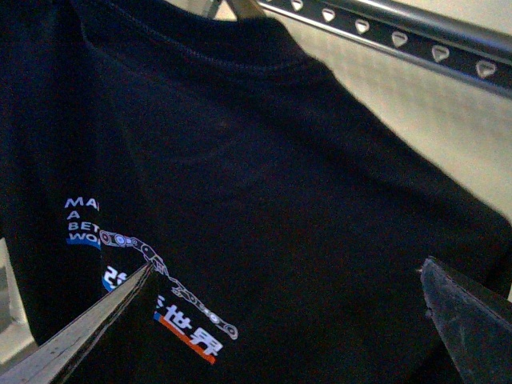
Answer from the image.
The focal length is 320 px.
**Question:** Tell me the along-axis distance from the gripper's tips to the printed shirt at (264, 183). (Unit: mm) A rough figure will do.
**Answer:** 74mm

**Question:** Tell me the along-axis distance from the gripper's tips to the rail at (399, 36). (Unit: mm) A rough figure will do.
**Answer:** 353mm

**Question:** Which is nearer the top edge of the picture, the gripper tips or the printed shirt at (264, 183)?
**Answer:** The printed shirt at (264, 183)

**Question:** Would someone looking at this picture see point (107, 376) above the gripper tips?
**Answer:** No

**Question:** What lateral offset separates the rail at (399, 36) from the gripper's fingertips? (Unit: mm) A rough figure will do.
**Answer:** Right by 164mm

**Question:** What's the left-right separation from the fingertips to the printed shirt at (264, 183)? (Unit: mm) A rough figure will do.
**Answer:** Left by 4mm

